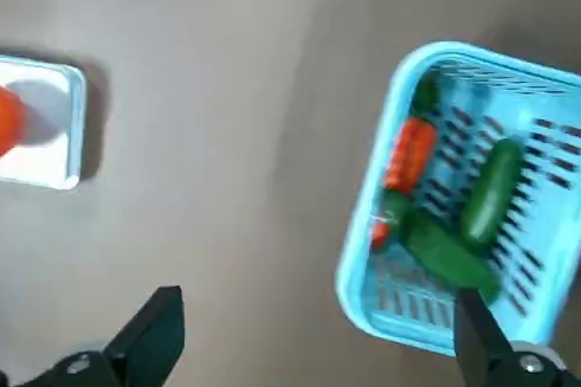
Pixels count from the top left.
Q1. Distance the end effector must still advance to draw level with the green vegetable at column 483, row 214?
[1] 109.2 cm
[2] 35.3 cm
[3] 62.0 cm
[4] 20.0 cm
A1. 2

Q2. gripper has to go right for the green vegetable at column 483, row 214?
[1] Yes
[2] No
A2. 1

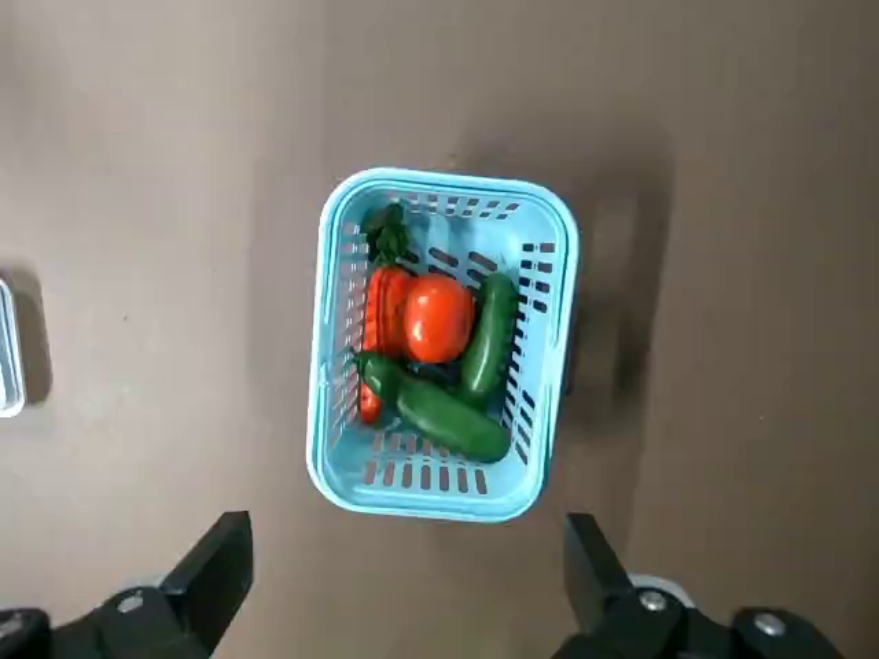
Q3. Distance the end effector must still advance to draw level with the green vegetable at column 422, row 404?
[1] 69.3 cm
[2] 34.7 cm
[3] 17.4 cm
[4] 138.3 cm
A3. 2

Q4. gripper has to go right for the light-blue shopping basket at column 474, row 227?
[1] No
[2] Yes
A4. 2

